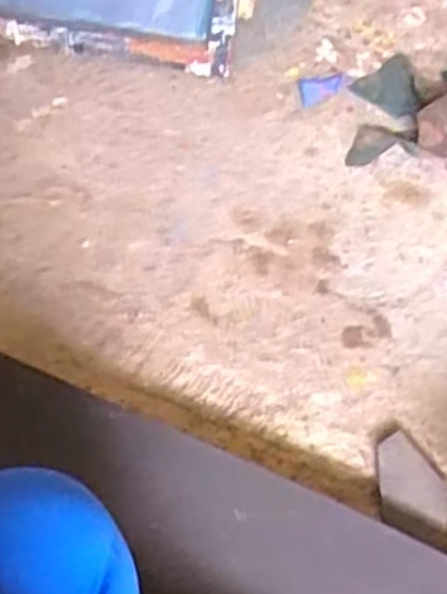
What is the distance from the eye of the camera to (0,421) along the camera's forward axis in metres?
0.707

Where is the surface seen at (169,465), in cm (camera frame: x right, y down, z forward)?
(-4.3, 13.4, 67.7)

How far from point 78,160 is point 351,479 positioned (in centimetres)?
46.7

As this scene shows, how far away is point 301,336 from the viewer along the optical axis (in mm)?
817

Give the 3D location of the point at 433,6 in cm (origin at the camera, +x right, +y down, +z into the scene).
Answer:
(29.4, -40.6, 115.5)

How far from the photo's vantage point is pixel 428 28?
3.720 feet

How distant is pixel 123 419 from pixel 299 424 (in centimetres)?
16.1

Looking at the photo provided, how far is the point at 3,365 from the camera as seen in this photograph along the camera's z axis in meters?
0.730

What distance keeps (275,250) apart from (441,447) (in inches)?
10.25

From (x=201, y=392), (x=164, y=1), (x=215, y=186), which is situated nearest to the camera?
(x=201, y=392)

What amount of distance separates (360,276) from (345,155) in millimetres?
176

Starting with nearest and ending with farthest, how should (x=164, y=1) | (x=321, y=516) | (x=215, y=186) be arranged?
(x=321, y=516) < (x=215, y=186) < (x=164, y=1)

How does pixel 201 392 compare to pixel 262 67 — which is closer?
pixel 201 392

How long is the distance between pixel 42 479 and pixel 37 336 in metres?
0.292

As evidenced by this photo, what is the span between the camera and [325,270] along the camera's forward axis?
0.869m

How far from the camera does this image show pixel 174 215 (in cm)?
90.5

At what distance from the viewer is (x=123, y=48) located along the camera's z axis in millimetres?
1051

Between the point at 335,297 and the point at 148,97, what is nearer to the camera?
the point at 335,297

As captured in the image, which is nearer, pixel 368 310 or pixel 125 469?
pixel 125 469

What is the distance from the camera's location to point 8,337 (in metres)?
0.807

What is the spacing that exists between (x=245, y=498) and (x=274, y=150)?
1.492 ft

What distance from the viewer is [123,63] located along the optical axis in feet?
3.426

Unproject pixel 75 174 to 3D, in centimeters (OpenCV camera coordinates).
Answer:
(-16.7, -13.7, 93.1)
